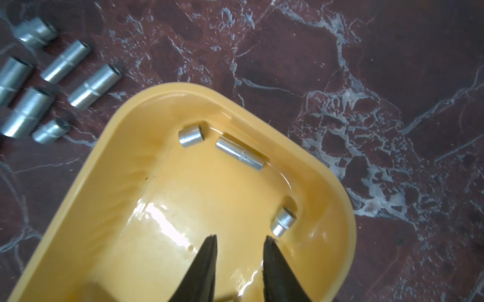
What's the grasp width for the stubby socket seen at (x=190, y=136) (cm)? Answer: About 2 cm.
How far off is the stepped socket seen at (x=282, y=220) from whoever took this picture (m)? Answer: About 0.15 m.
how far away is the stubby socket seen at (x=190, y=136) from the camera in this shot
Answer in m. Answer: About 0.15 m.
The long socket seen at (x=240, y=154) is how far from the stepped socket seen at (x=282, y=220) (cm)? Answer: About 7 cm.
